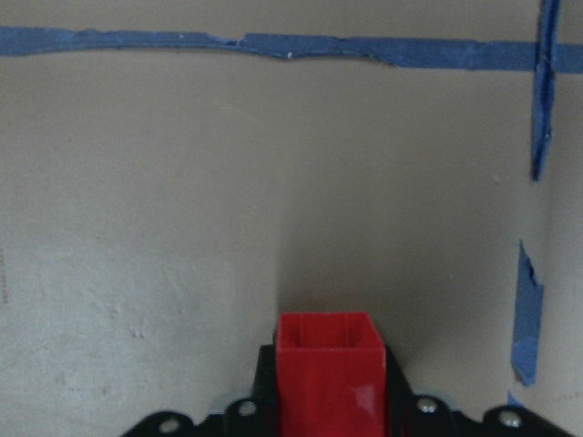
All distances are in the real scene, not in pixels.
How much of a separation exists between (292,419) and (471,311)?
0.079 m

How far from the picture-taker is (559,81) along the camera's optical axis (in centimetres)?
14.9

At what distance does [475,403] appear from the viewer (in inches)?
6.42

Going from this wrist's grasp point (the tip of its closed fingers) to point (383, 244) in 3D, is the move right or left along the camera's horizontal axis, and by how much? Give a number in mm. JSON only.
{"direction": "right", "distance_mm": 21}

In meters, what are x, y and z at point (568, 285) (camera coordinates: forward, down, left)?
(0.158, 0.025, -0.103)

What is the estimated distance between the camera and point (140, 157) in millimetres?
150

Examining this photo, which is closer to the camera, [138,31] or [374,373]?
[374,373]

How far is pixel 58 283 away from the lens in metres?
0.155

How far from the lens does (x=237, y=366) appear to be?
0.524 ft

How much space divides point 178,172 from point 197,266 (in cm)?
3.5

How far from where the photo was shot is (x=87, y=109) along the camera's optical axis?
0.485 ft

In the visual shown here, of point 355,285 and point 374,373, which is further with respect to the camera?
point 355,285

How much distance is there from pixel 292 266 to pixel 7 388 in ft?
0.387

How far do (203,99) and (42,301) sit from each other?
9.5 cm

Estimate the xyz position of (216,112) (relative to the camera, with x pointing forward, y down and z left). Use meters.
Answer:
(0.148, -0.037, 0.027)

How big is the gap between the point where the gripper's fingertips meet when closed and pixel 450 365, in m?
0.048

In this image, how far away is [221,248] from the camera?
6.07 inches

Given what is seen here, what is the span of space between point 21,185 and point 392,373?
0.468 ft

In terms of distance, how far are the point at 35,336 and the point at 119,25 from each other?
0.383 ft

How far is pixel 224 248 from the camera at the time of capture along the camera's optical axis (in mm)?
154

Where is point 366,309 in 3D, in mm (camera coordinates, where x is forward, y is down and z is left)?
(158, 34, -27)

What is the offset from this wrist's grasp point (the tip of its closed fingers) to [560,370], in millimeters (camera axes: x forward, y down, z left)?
(2, 1, -91)

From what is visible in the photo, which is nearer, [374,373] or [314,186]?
[374,373]

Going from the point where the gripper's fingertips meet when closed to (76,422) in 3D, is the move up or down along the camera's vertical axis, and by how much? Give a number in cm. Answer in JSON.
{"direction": "down", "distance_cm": 2.1}

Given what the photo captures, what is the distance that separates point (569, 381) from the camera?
16.3 cm
